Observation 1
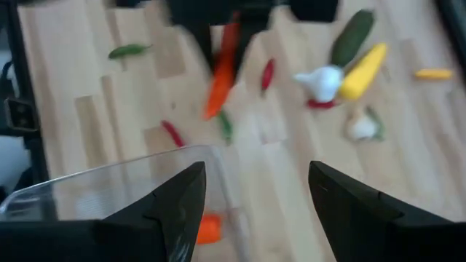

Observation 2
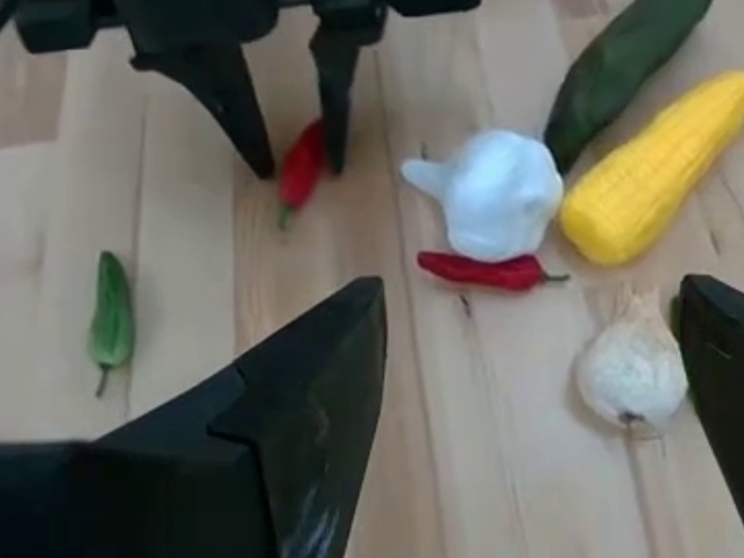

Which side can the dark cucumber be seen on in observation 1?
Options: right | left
right
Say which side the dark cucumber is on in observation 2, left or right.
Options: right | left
right
